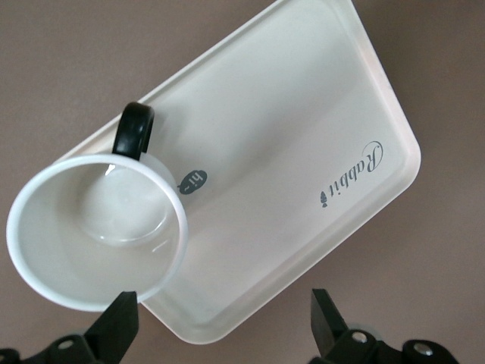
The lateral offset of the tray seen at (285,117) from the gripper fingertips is 0.048 m right.
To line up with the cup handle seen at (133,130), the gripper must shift left.
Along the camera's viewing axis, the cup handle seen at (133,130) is 0.172 m out.
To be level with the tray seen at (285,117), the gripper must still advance 0.119 m.
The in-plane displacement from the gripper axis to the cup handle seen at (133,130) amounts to 0.055 m left and 0.093 m up.
